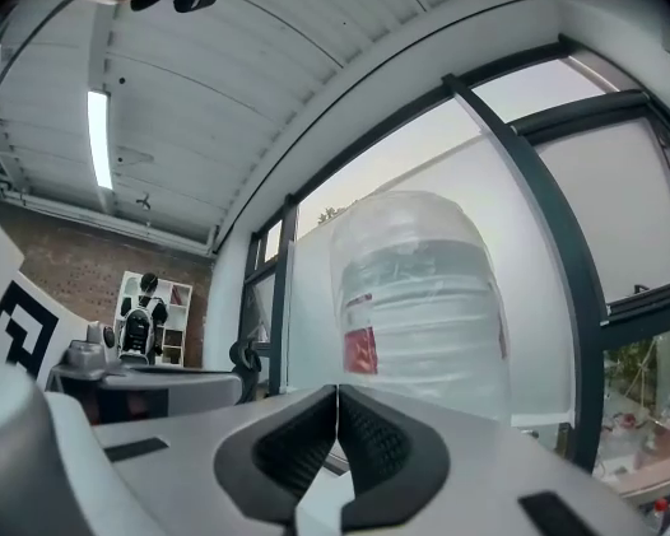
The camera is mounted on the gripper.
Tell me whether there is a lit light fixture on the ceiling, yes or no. Yes, a long white light is lit on the ceiling.
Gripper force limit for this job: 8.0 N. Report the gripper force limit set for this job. The gripper force limit is 8.0 N.
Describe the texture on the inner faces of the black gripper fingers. The inner faces have a bumpy, grid-like texture.
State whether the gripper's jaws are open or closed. Closed at the tips
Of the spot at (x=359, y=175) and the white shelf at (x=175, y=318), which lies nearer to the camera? the spot at (x=359, y=175)
